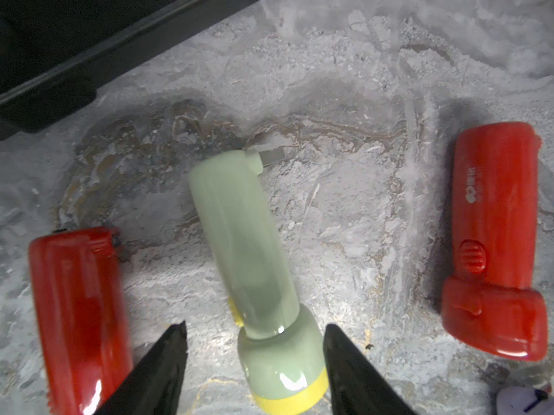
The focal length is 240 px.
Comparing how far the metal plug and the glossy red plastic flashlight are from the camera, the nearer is the glossy red plastic flashlight.
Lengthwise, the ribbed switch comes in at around 1.8 cm.
